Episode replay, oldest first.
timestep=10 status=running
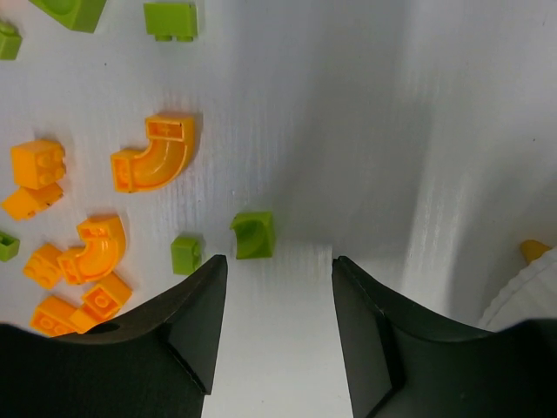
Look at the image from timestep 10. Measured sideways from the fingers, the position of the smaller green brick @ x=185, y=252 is 4.2 cm to the left.
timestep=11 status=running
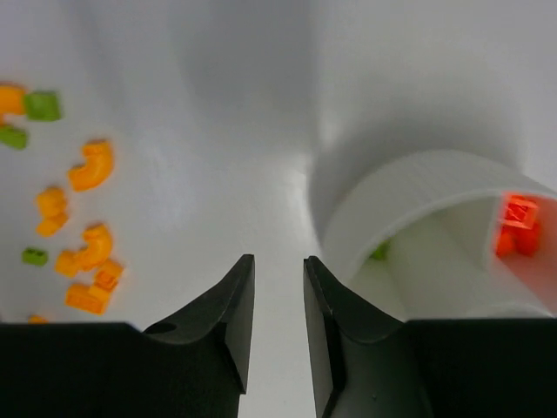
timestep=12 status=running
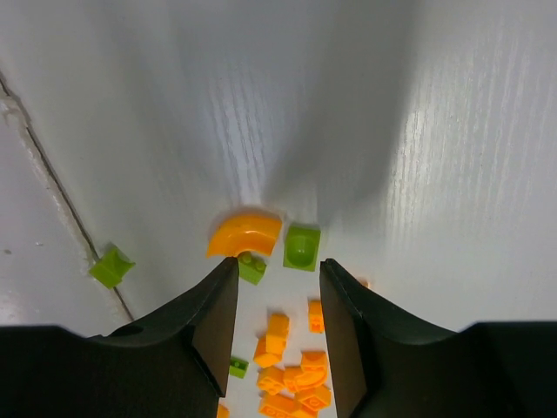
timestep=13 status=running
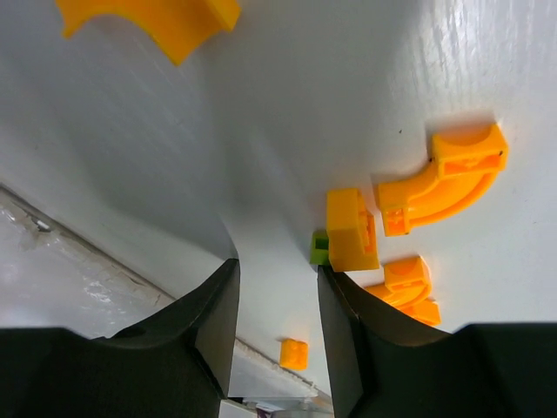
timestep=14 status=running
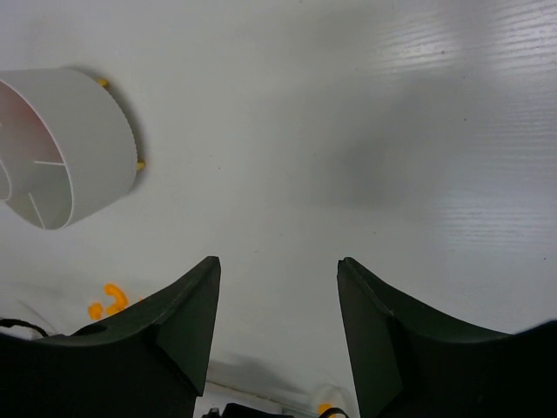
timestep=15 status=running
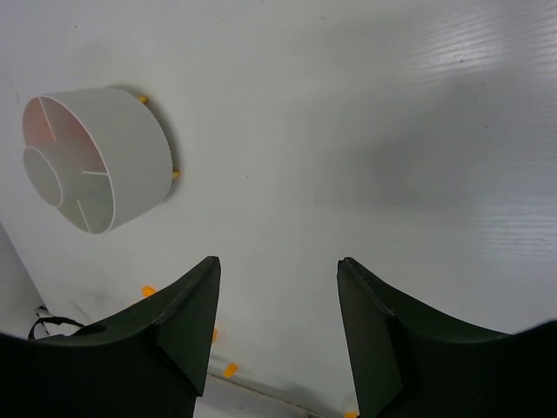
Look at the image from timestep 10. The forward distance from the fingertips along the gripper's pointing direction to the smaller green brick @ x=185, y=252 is 0.6 cm.
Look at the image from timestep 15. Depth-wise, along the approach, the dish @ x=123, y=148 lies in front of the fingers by 17.6 cm.
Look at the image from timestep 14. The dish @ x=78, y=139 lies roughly 23.7 cm from the fingertips.
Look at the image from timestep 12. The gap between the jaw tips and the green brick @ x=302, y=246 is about 2.0 cm.
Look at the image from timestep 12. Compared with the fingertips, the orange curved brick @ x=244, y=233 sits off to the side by 1.7 cm to the left.
